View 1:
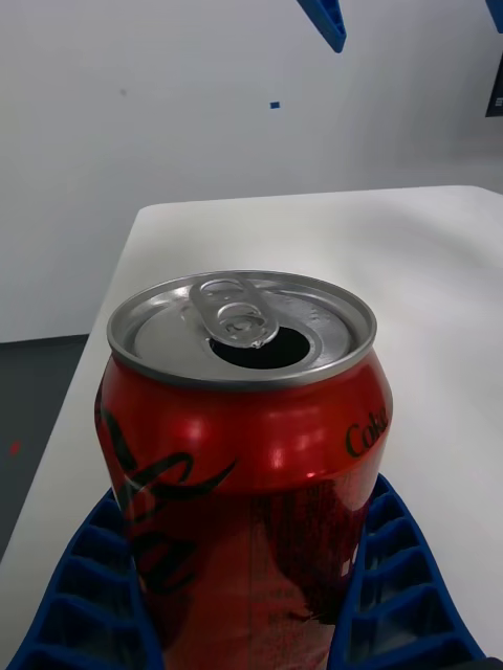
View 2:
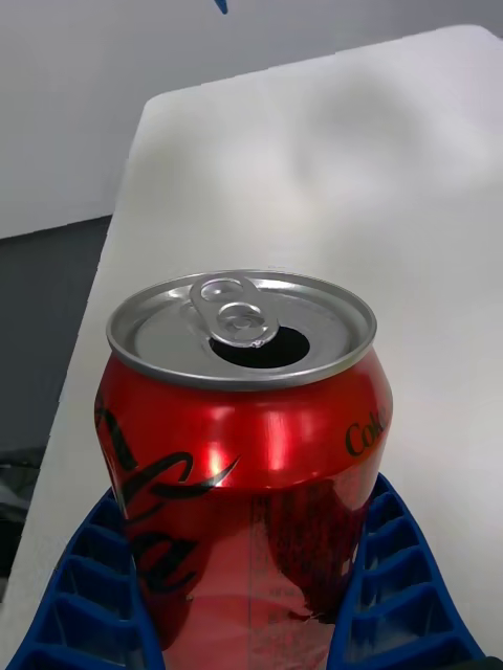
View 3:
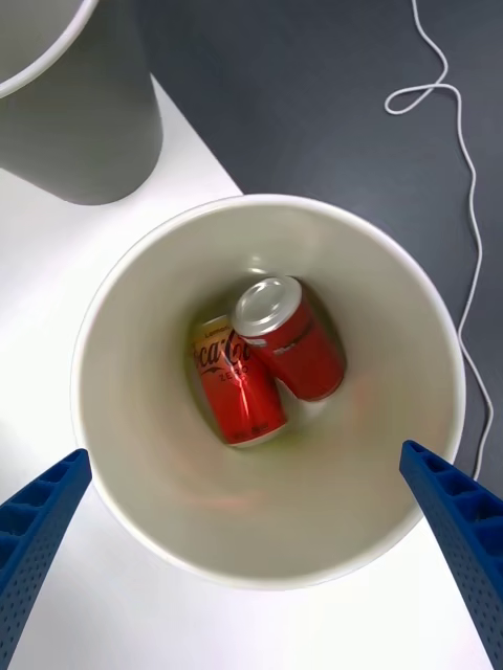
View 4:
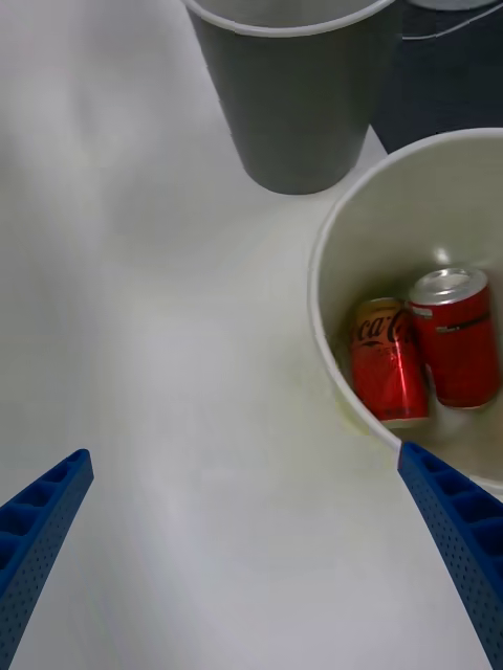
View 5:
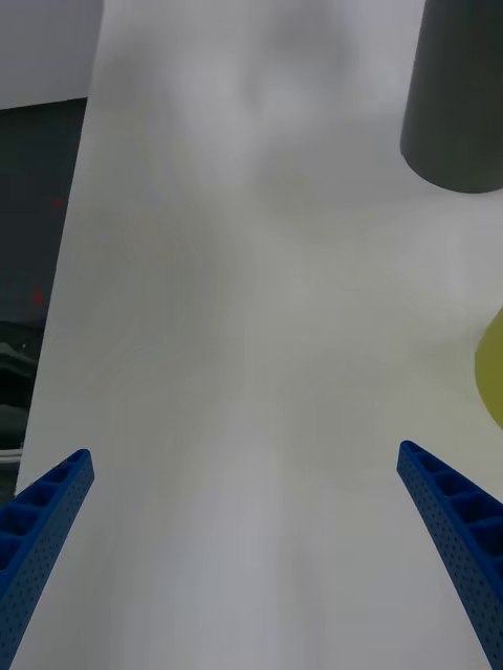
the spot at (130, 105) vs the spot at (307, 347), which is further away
My answer is the spot at (130, 105).

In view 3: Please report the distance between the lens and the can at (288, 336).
It's about 34.6 cm away.

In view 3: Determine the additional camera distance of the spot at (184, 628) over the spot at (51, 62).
Around 22.3 cm, I think.

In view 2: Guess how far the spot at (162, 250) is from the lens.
45.8 cm, roughly.

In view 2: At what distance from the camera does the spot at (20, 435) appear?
I'd say 145.8 cm.

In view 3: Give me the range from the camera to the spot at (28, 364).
I'd say 45.7 cm.

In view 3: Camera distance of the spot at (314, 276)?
It's 32.7 cm away.

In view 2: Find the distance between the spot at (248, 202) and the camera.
Estimated at 49.4 cm.

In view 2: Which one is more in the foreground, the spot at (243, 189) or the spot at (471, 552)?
the spot at (471, 552)

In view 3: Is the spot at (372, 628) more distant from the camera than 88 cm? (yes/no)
no

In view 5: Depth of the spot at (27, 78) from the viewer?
The spot at (27, 78) sits about 197.6 cm away.

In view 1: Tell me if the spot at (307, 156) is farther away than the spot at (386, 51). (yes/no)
yes

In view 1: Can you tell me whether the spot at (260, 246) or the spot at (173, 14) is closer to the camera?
The spot at (260, 246) is nearer.

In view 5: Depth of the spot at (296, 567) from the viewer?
The depth is 32.1 cm.

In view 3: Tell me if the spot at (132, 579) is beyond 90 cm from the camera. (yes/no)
no

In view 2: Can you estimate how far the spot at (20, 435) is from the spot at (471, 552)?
My estimate is 156.2 cm.

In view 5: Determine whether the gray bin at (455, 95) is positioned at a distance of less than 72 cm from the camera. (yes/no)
yes

